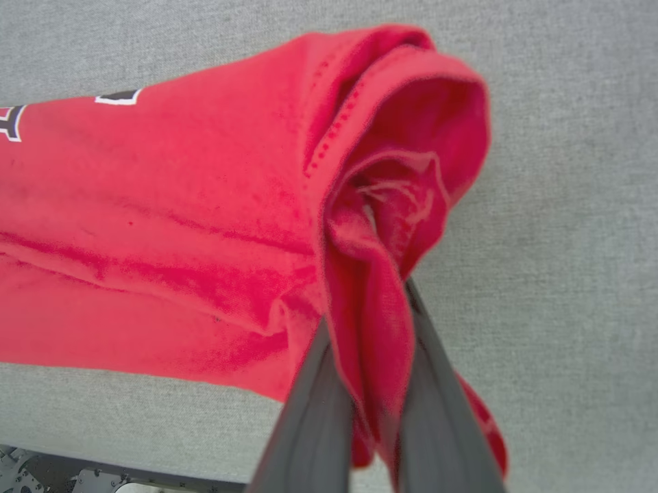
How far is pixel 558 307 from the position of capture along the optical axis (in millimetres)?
129

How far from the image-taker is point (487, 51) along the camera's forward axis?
0.442 ft

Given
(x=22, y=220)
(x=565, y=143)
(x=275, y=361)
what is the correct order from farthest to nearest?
(x=22, y=220) > (x=275, y=361) > (x=565, y=143)

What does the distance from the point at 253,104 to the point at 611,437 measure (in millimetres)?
209

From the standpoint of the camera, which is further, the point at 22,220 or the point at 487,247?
the point at 22,220

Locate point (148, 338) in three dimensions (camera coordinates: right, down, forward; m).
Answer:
(-0.090, 0.046, 0.177)

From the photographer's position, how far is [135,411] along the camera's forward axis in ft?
0.61

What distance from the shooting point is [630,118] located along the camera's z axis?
0.394ft

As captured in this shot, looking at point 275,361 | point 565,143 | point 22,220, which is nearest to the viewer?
point 565,143

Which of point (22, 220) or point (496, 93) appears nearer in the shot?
point (496, 93)

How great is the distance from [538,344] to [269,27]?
0.19 m

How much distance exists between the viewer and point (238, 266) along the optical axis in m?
0.16

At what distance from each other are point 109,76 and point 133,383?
0.16 m

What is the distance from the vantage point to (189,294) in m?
0.16

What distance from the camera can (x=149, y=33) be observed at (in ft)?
0.58

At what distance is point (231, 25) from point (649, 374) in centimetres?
24.5

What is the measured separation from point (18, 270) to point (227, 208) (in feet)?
0.44

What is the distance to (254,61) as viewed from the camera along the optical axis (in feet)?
0.49

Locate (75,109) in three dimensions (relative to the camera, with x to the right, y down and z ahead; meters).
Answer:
(-0.128, -0.070, 0.179)

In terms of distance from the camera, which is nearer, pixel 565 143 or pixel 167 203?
pixel 565 143

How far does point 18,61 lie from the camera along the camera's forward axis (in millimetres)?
198

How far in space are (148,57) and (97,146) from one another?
5.1 centimetres

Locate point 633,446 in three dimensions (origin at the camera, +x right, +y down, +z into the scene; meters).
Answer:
(0.129, 0.086, 0.124)
